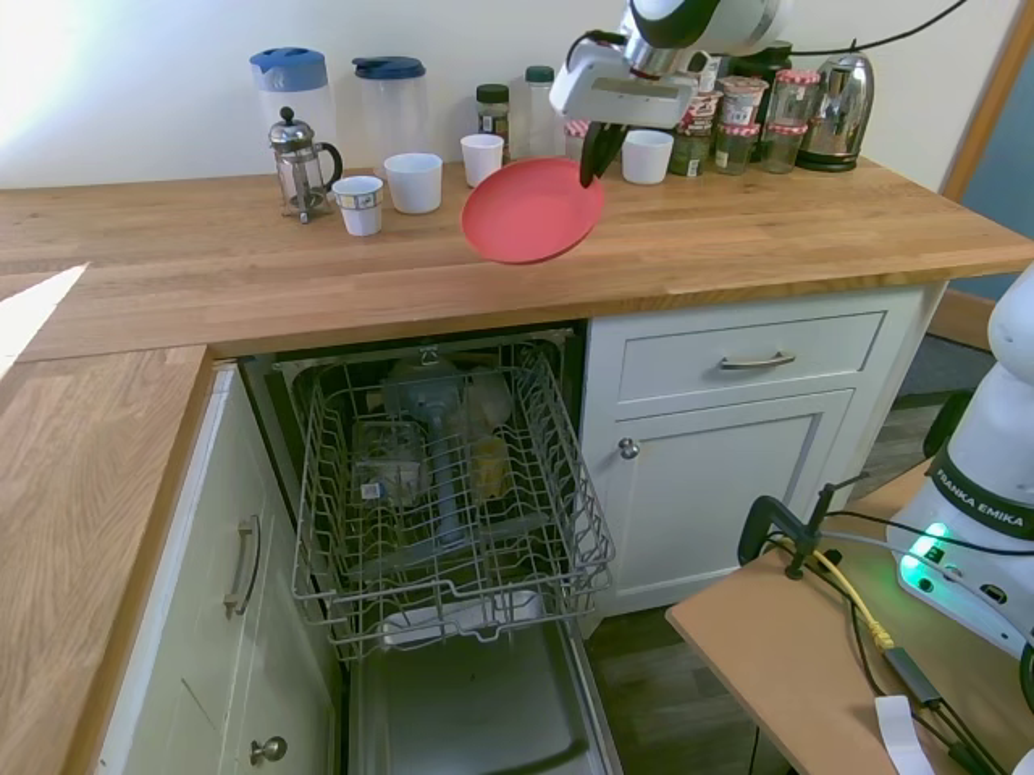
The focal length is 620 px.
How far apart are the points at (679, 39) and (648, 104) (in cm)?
21.1
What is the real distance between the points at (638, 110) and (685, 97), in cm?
6.9
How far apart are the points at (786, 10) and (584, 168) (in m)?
0.291
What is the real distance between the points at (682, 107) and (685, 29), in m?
0.256
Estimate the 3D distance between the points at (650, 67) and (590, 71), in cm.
6.8
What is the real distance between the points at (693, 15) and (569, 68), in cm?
18.1
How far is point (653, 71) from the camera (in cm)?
70.4
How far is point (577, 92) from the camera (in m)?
0.706
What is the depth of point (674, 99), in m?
0.785
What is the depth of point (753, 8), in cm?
57.7
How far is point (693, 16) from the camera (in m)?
0.544
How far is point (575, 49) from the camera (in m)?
0.680
